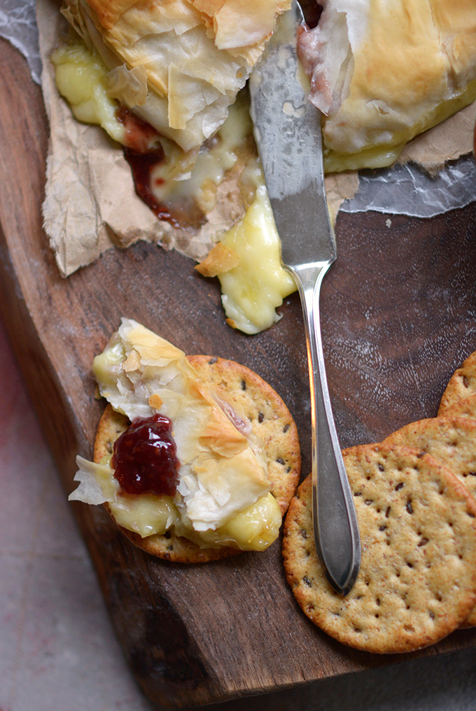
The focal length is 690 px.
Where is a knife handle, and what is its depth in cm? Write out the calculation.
Position in the image: (328, 455)
Opposite edges: (305, 267), (342, 594)
Size in the image = √((342 - 305)² + (594 - 267)²) = 329 px
Actual size ≈ 10.1 cm
Depth = focal length × actual size / size in the image = 690 × 10.1 / 329 = 21.2 cm
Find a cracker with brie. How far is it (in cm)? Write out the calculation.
Position in the image: (204, 457)
Opposite edges: (108, 344), (262, 549)
Size in the image = √((262 - 108)² + (549 - 344)²) = 256 px
Actual size ≈ 7.9 cm
Depth = focal length × actual size / size in the image = 690 × 7.9 / 256 = 21.3 cm
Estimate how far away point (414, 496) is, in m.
0.210
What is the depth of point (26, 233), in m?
0.236
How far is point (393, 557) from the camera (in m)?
0.209
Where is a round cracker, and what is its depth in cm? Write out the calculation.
Position in the image: (260, 424)
Opposite edges: (138, 546), (273, 389)
Size in the image = √((273 - 138)² + (546 - 389)²) = 207 px
Actual size ≈ 6.7 cm
Depth = focal length × actual size / size in the image = 690 × 6.7 / 207 = 22.3 cm
